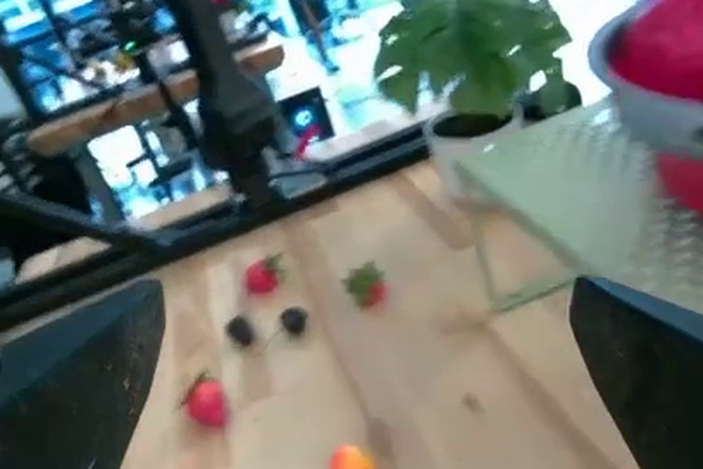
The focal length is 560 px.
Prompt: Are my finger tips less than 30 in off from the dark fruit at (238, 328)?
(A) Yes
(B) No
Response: (A)

